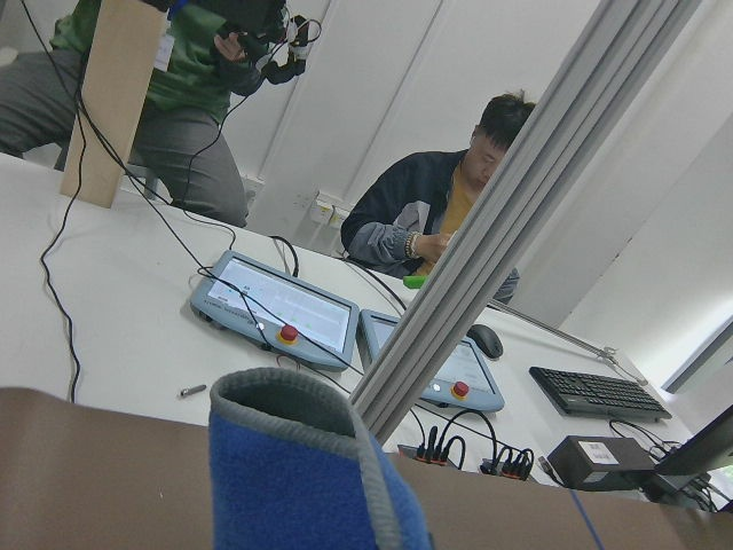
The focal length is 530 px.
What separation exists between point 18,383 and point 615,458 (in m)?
1.031

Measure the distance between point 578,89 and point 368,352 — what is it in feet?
2.275

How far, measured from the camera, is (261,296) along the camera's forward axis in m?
0.994

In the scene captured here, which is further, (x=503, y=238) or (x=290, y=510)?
(x=503, y=238)

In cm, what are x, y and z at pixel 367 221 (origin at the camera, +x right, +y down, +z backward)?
(0.0, -17.3, -163.4)

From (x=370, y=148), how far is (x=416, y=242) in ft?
3.619

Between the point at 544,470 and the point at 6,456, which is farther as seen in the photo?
the point at 544,470

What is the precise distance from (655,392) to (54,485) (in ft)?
5.264

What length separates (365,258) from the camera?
1.580m

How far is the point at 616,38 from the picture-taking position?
0.430 m

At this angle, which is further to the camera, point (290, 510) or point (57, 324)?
point (57, 324)

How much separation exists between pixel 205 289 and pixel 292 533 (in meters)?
0.813

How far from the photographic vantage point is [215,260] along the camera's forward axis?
107.4 centimetres

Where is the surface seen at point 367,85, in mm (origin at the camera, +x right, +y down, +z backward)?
(0, -839, -2318)

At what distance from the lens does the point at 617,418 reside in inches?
52.93

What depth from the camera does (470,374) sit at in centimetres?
112.7

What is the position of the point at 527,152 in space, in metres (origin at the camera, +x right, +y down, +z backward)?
(0.141, -0.110, -0.469)

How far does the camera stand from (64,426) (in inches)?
20.56

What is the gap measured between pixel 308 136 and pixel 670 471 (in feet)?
6.313

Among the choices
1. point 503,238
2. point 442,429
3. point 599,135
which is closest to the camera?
point 599,135

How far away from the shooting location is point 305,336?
37.39 inches

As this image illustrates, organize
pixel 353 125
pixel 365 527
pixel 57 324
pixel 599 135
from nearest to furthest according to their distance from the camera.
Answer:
pixel 365 527 → pixel 599 135 → pixel 57 324 → pixel 353 125

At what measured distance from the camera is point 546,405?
1.233 m
